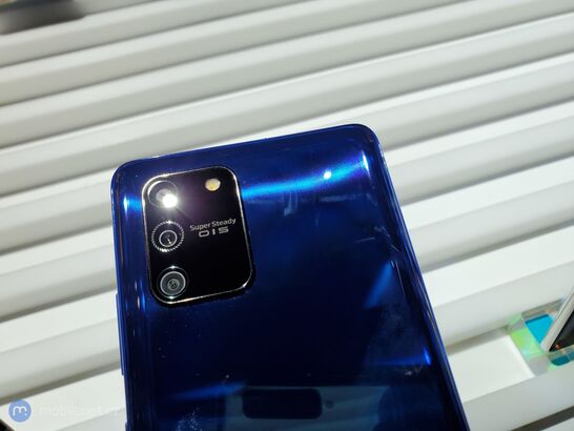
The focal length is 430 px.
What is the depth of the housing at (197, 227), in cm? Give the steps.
Edges: (185, 171), (205, 299)
Physical size ≈ 3.3 cm
Size in pixels = √((205 - 185)² + (299 - 171)²) = 130 px
Depth = focal length · physical size / size in pixels = 430 · 3.3 / 130 = 10.9 cm
